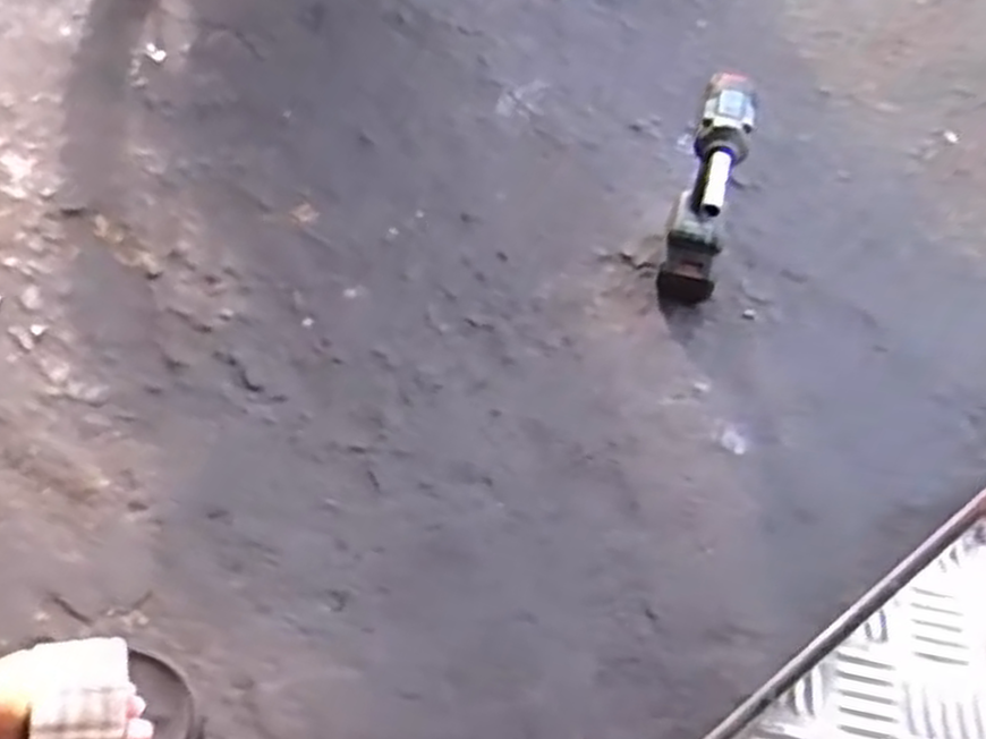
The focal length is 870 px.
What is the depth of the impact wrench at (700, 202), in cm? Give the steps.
Edges: (737, 73), (678, 302)
Actual size parallel to the image plane ≈ 27.4 cm
Size in the image = √((737 − 678)² + (302 − 73)²) = 236 px
Distance = focal length × actual size ÷ size in the image = 870 × 27.4 ÷ 236 = 101.0 cm
